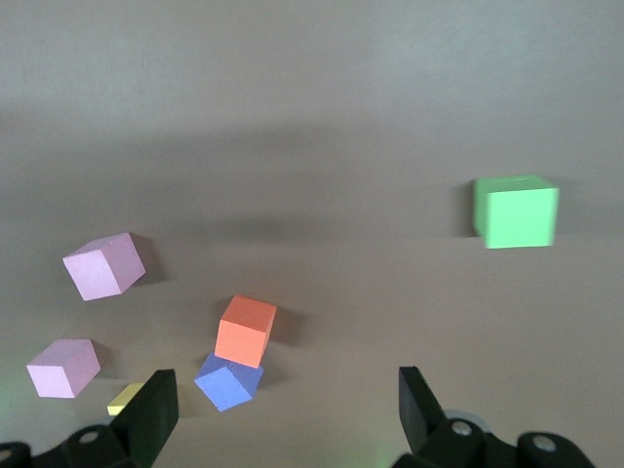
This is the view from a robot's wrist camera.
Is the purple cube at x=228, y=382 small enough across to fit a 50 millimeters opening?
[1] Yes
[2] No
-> [2] No
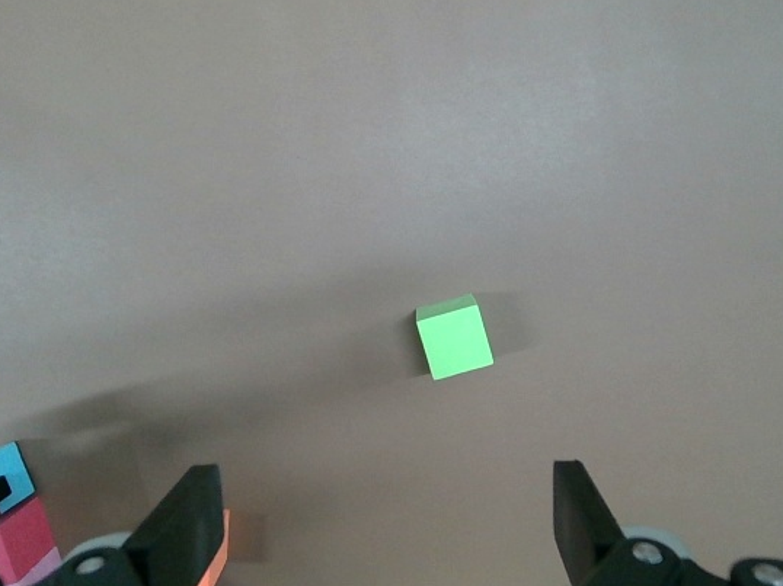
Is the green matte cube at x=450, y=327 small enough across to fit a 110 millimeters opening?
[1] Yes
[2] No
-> [1] Yes
